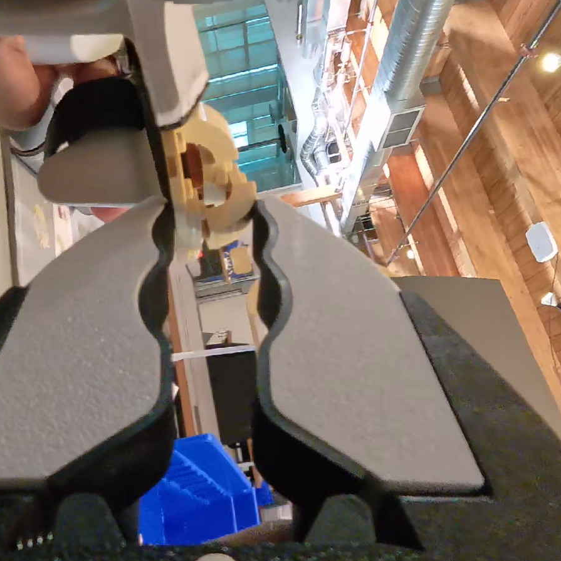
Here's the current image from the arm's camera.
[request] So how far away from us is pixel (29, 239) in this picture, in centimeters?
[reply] Approx. 33.1 centimeters
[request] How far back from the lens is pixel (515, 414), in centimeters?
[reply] Approx. 7.9 centimeters
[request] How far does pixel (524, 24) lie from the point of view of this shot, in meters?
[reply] Approx. 3.890 meters
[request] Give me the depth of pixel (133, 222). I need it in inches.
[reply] Approx. 4.3 inches
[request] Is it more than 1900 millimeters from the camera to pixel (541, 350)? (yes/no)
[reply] Yes
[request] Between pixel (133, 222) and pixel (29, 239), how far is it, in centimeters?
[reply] Approx. 26.6 centimeters
